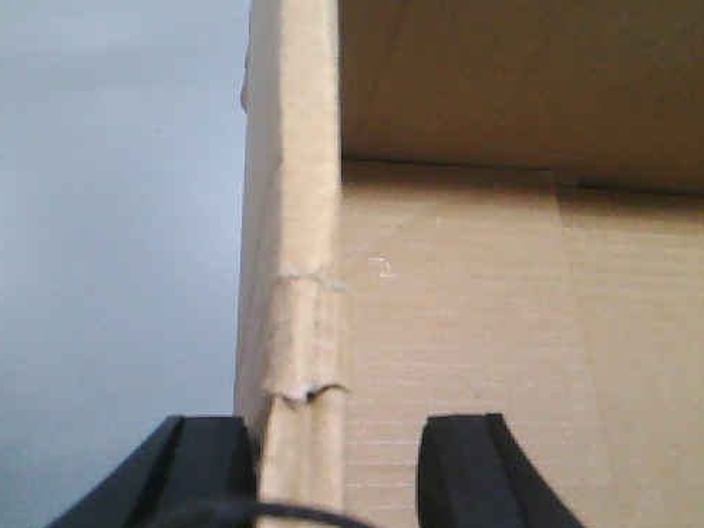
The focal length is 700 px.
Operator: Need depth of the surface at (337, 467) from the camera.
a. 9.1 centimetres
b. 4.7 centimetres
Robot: a. 9.1 centimetres
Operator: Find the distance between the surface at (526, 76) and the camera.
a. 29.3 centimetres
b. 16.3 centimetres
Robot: a. 29.3 centimetres
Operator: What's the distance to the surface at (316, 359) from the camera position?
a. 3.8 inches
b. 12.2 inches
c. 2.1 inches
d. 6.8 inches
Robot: a. 3.8 inches
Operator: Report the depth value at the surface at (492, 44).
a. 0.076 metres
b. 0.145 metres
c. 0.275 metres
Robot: c. 0.275 metres
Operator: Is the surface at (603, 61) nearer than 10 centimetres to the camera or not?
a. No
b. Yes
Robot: a. No
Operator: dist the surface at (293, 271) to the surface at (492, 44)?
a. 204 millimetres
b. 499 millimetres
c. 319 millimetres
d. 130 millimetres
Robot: a. 204 millimetres
